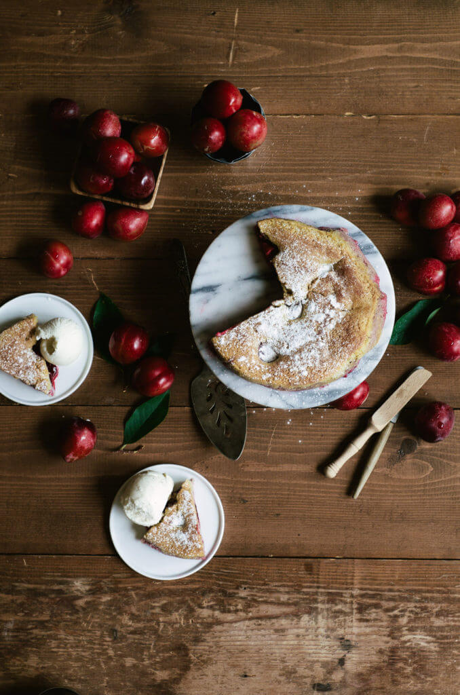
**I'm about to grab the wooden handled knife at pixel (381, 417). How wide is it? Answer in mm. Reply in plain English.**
A grasp on the wooden handled knife at pixel (381, 417) requires a jaw opening of about 21 mm.

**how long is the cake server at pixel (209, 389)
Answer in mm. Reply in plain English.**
Judging from the image, the cake server at pixel (209, 389) is about 301 mm long.

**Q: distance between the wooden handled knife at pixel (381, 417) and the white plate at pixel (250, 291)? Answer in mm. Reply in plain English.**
Measured in 3D, the distance from the wooden handled knife at pixel (381, 417) to the white plate at pixel (250, 291) is 246 mm.

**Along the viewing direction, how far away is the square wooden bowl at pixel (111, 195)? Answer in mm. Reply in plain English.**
The square wooden bowl at pixel (111, 195) lies at roughly 942 mm from the camera.

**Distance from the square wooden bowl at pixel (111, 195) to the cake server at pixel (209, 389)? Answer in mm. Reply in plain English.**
Taking depth into account, the cake server at pixel (209, 389) and the square wooden bowl at pixel (111, 195) are 282 mm apart.

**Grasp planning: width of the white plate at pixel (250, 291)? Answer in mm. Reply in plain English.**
The span of the white plate at pixel (250, 291) from edge to edge is 245 mm.

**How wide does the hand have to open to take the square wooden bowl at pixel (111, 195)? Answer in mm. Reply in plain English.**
The width across the square wooden bowl at pixel (111, 195) works out to 120 mm.

